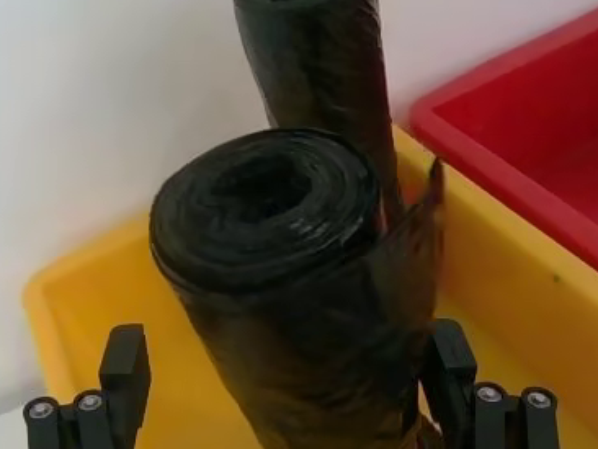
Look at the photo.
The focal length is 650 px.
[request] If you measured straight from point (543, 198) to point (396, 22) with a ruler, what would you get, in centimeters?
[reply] 11.9
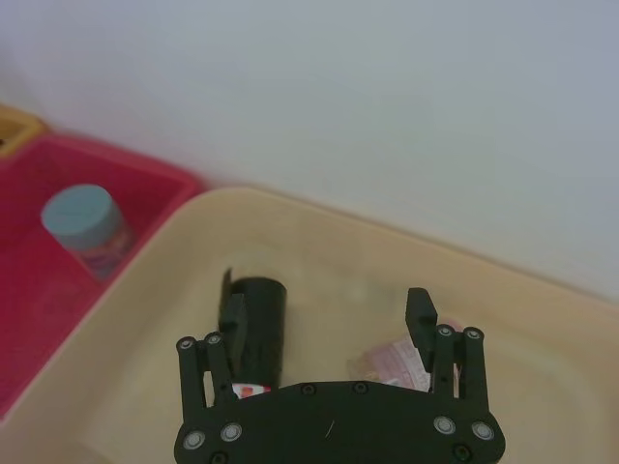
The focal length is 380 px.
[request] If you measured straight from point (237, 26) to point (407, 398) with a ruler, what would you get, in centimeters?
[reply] 21.1
